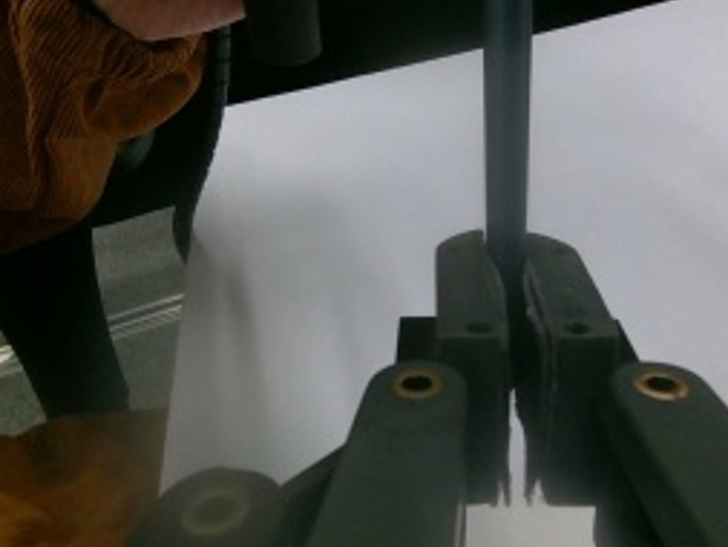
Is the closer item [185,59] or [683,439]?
[683,439]

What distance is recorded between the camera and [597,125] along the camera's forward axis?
387 millimetres

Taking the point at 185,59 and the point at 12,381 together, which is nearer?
the point at 185,59

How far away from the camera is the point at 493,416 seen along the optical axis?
79 millimetres

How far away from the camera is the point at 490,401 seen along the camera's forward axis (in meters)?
0.079

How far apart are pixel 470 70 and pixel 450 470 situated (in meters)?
0.483

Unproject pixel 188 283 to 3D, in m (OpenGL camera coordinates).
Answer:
(-0.095, -0.005, -0.359)

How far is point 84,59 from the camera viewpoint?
274 millimetres

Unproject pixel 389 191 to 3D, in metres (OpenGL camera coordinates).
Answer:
(0.017, 0.051, -0.384)

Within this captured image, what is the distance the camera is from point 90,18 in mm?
265

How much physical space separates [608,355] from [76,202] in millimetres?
312

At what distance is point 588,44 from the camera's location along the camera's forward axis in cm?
48.7

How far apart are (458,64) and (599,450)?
0.481m

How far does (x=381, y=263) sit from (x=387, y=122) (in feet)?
0.540

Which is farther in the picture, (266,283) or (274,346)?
(266,283)

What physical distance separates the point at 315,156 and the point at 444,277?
0.359 metres

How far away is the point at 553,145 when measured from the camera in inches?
15.01

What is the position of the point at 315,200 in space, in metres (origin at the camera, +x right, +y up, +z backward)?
(-0.029, 0.046, -0.396)

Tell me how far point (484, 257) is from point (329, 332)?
0.203 m

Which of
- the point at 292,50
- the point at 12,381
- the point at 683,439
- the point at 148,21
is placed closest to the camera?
the point at 683,439

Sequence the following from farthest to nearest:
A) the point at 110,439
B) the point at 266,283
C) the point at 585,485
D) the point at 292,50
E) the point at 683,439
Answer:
1. the point at 110,439
2. the point at 266,283
3. the point at 292,50
4. the point at 585,485
5. the point at 683,439

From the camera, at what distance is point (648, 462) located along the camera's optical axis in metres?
0.058

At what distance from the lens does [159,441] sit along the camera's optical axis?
1.316 feet
